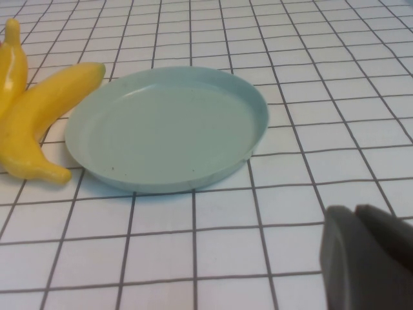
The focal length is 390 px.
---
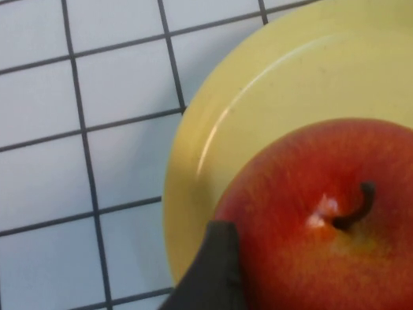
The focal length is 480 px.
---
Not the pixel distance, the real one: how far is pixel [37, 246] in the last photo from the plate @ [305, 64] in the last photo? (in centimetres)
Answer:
Around 14.8 cm.
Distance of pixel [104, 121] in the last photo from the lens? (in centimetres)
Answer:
23.0 cm or so.
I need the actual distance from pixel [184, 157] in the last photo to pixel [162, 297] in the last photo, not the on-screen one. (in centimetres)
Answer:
Roughly 6.1 cm.
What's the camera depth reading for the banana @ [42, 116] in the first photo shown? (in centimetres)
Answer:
It's 35.7 cm away.
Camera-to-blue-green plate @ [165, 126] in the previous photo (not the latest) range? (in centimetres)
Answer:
37.6 cm or so.
